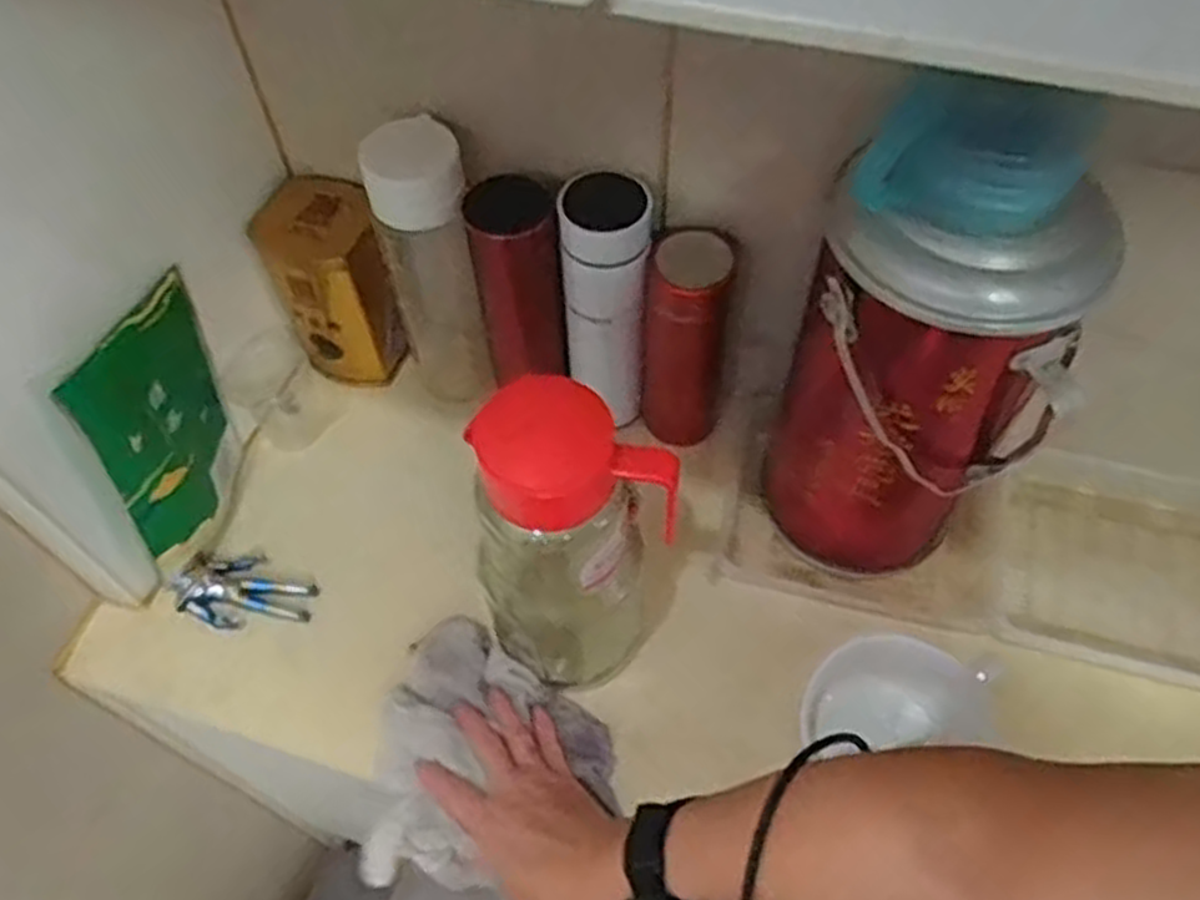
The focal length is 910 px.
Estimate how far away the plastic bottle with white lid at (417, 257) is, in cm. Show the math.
Opposite edges: (400, 118), (458, 402)
Physical size ≈ 22.6 cm
Size in the image = √((458 - 400)² + (402 - 118)²) = 290 px
Distance = focal length × physical size / size in the image = 910 × 22.6 / 290 = 70.9 cm
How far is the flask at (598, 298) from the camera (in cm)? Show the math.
Opposite edges: (619, 172), (619, 427)
Physical size ≈ 19.5 cm
Size in the image = 427 - 172 = 255 px
Distance = focal length × physical size / size in the image = 910 × 19.5 / 255 = 69.6 cm
